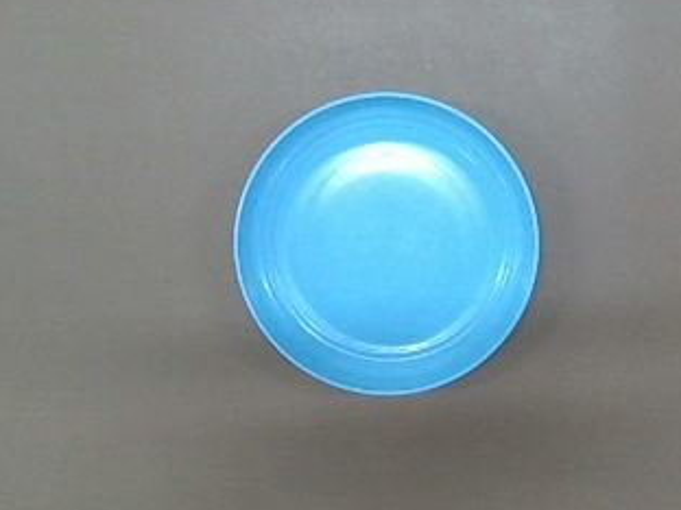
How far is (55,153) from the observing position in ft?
1.94

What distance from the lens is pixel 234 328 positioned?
0.59 m

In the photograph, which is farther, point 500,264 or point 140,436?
point 140,436

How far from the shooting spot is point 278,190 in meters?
0.57

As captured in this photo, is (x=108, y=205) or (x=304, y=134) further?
(x=108, y=205)

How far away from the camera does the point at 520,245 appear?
0.55 m

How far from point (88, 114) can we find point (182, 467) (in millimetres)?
252

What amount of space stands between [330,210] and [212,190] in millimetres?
82

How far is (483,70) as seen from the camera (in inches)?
21.69

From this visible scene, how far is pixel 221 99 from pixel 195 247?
0.10 meters

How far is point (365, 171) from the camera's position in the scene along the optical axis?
56.3cm

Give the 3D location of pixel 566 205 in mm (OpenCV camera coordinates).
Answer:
(152, -33, 556)

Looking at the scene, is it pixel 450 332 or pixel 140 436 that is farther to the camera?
pixel 140 436

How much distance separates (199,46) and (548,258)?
27.3 centimetres

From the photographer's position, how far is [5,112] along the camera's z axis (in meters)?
0.59

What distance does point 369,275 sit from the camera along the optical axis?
0.57m

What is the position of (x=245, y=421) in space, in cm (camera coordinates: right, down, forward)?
(-6.4, 11.5, 60.0)

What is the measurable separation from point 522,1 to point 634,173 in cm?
13.6

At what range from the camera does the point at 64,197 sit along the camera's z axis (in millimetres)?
594

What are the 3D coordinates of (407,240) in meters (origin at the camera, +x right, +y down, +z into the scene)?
(0.045, -0.010, 0.565)

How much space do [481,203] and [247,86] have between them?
17.5 centimetres
